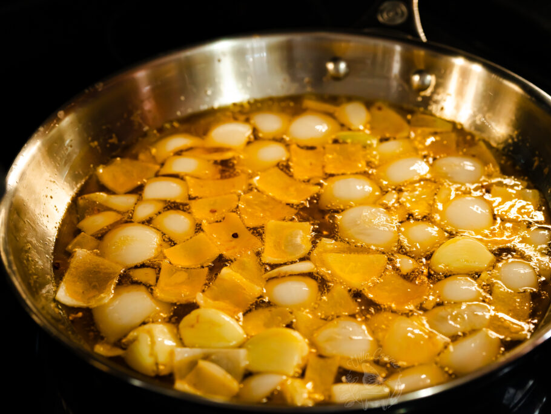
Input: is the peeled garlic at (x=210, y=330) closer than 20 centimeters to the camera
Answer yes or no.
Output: no
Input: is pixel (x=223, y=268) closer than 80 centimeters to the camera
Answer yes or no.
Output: yes
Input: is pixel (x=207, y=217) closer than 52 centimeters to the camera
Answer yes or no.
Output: yes
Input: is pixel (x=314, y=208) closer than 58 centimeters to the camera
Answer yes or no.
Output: yes
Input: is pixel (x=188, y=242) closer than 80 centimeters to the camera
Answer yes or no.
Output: yes
